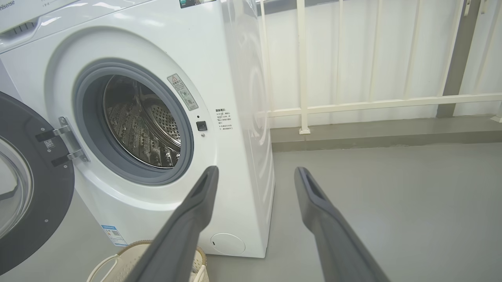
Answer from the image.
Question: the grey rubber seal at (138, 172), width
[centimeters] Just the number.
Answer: 33.2

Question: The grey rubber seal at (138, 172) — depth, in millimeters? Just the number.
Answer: 582

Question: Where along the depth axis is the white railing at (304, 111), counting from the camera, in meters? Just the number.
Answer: 1.297

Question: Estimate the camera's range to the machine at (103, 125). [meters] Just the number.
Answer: 0.578

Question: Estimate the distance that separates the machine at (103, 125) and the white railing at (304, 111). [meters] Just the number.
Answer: 1.101

